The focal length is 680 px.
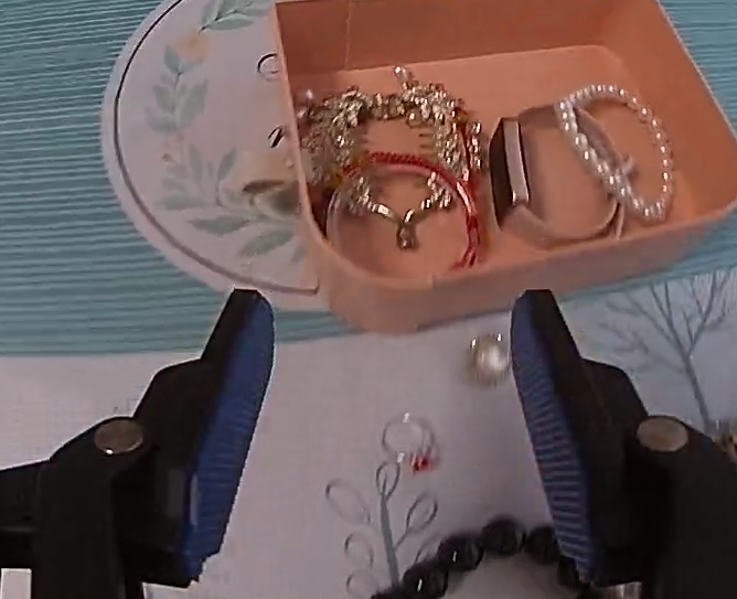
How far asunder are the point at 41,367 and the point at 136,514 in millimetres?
192

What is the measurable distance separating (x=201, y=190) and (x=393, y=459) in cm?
13.1

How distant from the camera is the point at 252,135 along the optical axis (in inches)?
11.11

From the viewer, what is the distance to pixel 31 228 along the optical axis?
260 mm

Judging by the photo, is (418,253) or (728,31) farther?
(728,31)

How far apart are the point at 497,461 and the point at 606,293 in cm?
8.1

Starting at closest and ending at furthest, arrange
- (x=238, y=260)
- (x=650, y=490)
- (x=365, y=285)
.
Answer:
(x=650, y=490) < (x=365, y=285) < (x=238, y=260)

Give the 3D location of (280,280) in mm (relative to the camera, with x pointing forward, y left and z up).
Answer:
(259, 33, 7)

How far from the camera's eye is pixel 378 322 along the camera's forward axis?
0.241 meters

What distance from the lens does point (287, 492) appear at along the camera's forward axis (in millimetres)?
230

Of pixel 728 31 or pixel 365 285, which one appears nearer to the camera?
pixel 365 285

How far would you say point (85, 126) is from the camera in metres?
0.279

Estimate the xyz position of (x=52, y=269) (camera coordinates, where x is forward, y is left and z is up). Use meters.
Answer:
(0.254, 0.126, 0.006)

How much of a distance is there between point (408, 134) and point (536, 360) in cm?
20.1

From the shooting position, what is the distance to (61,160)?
0.272 m

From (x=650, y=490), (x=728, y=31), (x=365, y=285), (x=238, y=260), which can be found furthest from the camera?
(x=728, y=31)

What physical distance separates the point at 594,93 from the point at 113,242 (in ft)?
0.726

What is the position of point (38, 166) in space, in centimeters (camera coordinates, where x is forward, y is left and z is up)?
(27.0, 14.5, 5.1)

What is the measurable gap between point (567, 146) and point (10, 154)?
250 millimetres

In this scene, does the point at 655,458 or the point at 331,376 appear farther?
the point at 331,376

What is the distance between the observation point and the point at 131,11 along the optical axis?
305mm

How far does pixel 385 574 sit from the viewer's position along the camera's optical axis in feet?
0.727

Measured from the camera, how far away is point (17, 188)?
26.6 cm
